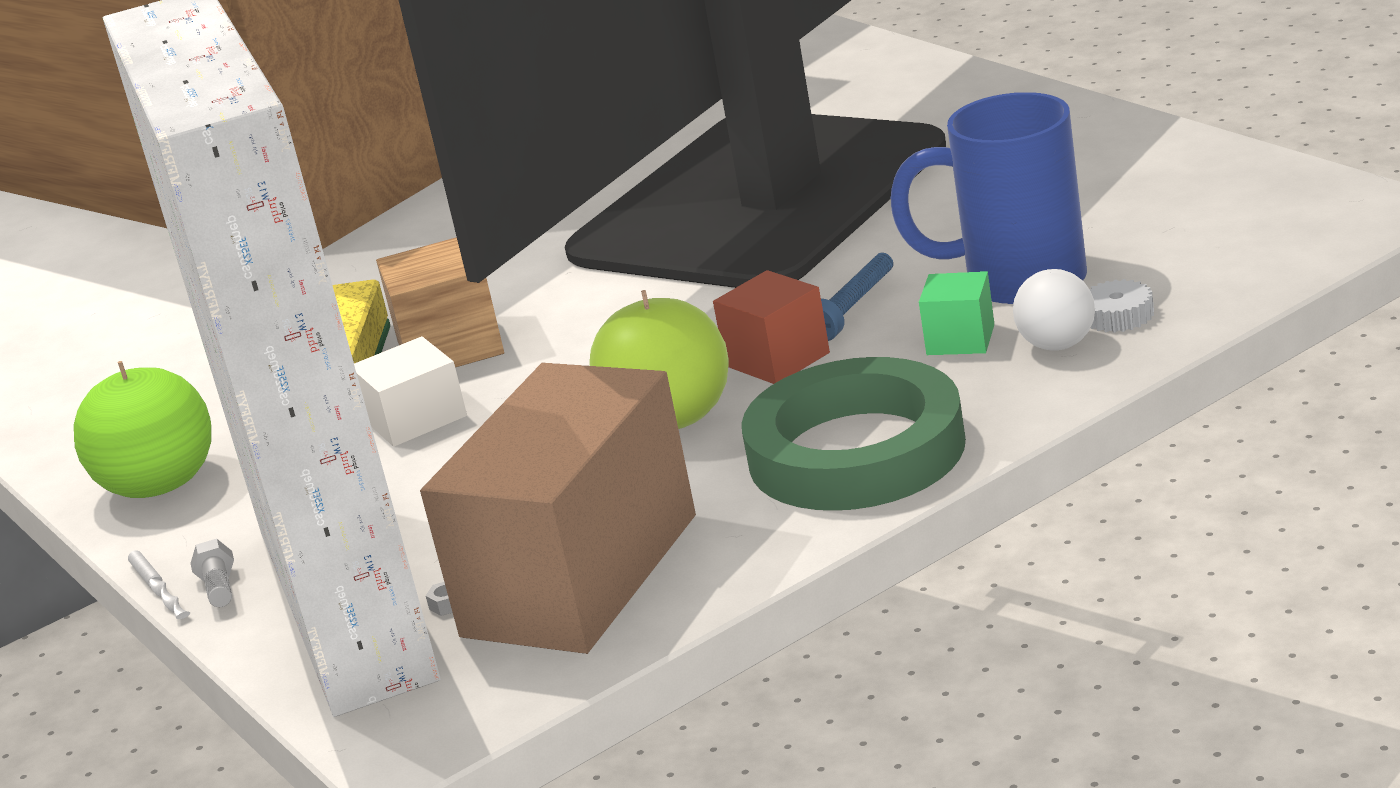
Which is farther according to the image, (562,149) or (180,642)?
(562,149)

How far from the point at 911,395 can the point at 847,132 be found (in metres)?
0.369

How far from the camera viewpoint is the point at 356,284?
143.8cm

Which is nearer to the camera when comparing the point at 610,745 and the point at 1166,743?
the point at 610,745

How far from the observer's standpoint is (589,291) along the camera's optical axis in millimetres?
1449

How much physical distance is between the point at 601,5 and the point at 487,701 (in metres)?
0.440

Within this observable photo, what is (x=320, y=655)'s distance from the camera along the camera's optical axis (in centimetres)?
108.8

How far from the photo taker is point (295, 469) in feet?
3.434

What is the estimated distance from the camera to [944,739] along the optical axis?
2297mm

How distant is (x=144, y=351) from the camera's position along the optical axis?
1.485 meters

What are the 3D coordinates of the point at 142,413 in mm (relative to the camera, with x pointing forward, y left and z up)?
(1280, 294, -10)

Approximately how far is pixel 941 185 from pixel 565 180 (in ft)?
0.882

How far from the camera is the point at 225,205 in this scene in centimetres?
98.8

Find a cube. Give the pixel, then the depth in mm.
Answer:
[440, 302], 1372 mm

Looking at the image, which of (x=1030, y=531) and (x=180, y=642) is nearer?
(x=180, y=642)

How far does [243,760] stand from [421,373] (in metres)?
1.253

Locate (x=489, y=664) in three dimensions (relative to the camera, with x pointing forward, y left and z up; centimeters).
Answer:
(112.0, 9.7, -12.5)

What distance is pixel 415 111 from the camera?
1615 mm

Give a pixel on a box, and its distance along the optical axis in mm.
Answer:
[275,344], 1020 mm
